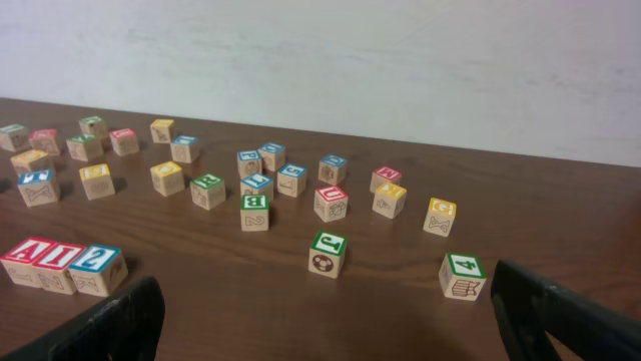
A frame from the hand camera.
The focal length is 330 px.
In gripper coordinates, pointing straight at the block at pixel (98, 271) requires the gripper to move down.
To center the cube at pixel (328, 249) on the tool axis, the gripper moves 0.9 cm to the right and 11.9 cm down.
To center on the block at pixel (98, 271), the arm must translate left.
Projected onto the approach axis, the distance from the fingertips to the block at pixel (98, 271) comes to 13.8 cm.
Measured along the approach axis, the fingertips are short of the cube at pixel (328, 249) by 18.3 cm.
